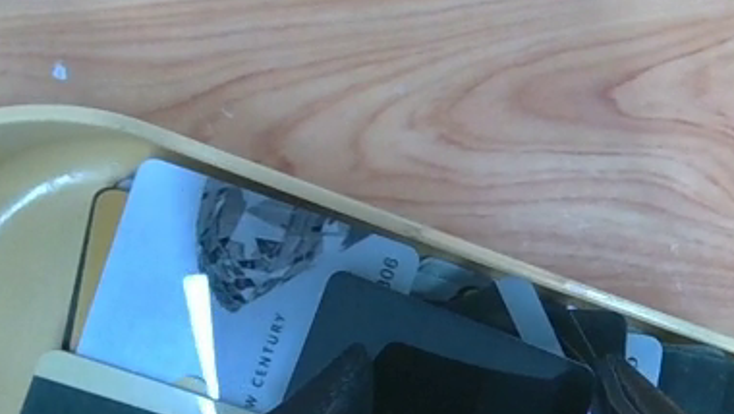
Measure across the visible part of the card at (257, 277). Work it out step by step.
Actual span ≈ 3.8 cm
Endpoints: (217, 396), (283, 202)
Apparent span = √((283 − 217)² + (396 − 202)²) = 205 px
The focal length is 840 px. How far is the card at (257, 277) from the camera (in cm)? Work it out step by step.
Distance = focal length × actual span / apparent span = 840 × 3.8 / 205 = 15.6 cm
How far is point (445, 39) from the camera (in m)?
0.174
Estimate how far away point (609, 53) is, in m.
0.183
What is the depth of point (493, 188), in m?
0.180
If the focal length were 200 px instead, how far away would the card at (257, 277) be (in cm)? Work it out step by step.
Distance = focal length × actual span / apparent span = 200 × 3.8 / 205 = 3.7 cm
